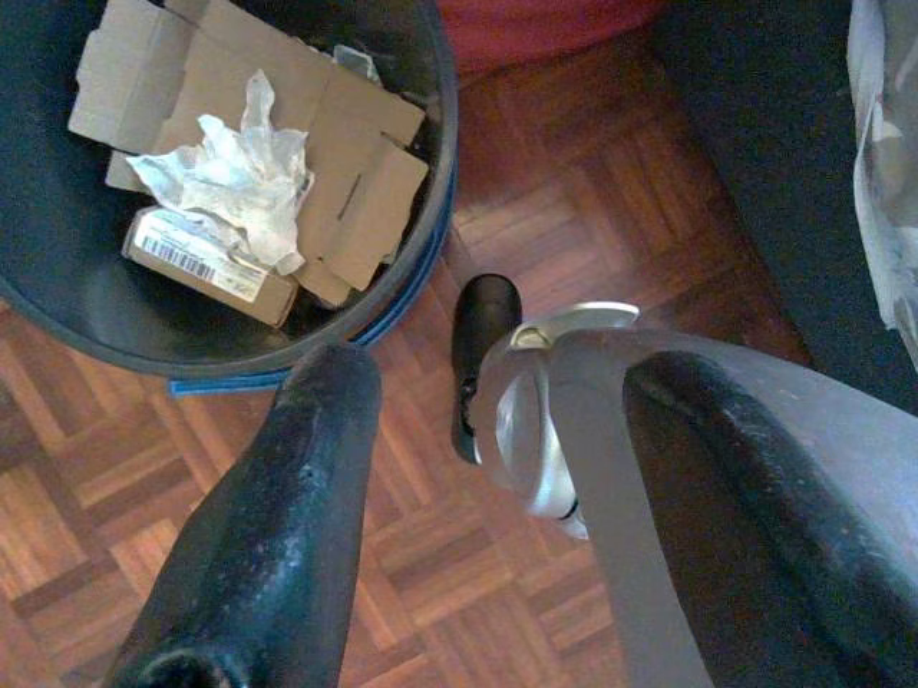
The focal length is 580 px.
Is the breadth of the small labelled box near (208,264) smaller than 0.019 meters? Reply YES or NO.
NO.
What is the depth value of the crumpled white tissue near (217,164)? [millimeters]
443 millimeters.
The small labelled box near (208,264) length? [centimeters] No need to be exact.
13 centimeters.
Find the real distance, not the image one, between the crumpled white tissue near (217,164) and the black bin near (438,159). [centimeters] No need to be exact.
20 centimeters.
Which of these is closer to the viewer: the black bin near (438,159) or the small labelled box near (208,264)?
The black bin.
